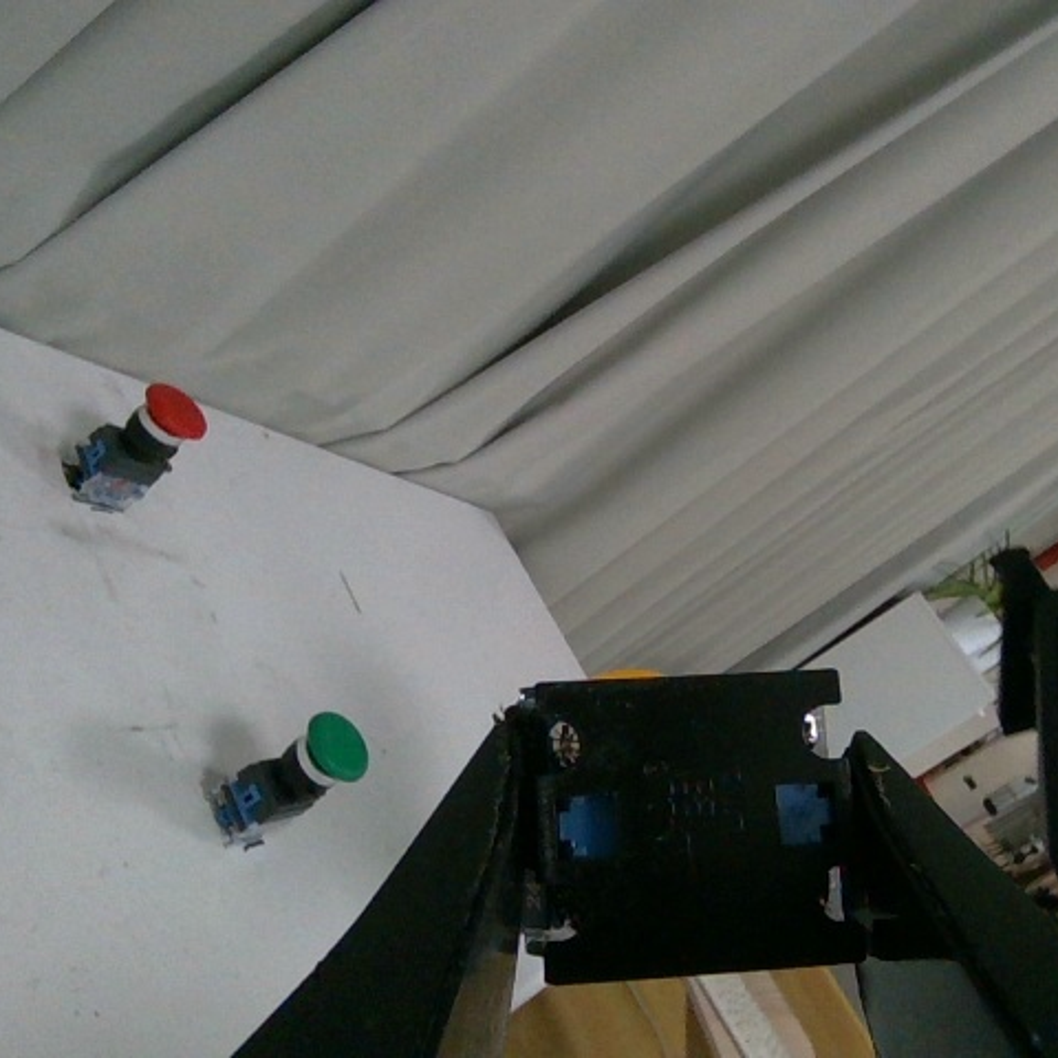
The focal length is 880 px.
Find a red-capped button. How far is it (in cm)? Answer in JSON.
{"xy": [173, 406], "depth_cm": 48.7}
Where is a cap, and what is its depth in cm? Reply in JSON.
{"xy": [338, 750], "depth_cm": 44.5}
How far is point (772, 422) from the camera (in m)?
1.026
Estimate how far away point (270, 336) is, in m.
0.619
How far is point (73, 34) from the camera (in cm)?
37.1
